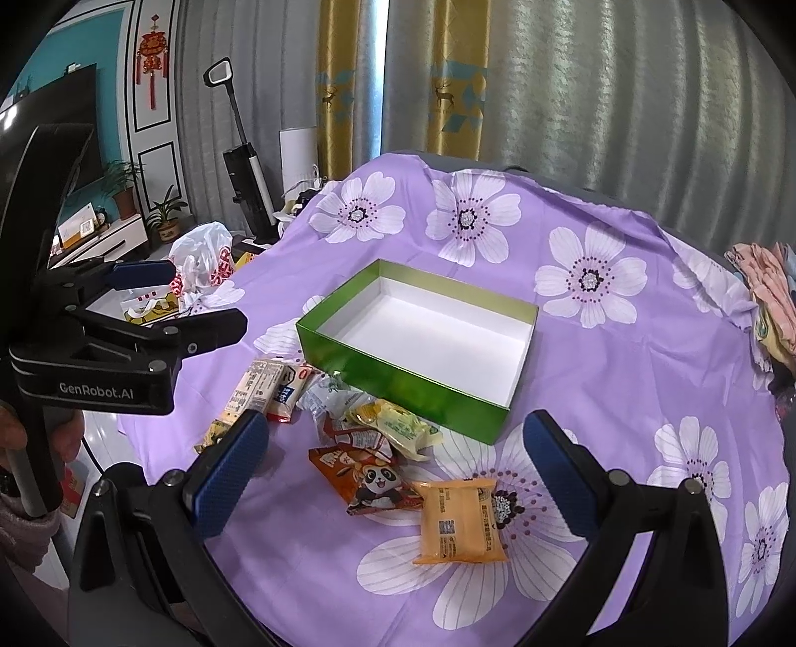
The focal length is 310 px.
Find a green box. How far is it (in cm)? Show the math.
Location: (441, 347)
Edge pixels: (313, 308), (519, 377)
Size in pixels = √((519 - 313)² + (377 - 308)²) = 217 px
Real size ≈ 29.4 cm
Depth = focal length · real size / size in pixels = 310 · 29.4 / 217 = 42.0 cm
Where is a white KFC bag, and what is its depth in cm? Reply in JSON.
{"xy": [200, 255], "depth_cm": 76.7}
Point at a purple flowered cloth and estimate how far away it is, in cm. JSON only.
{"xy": [645, 360], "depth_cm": 39.7}
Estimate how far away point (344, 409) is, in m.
0.308
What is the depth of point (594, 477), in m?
0.065
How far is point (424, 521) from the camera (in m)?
0.228
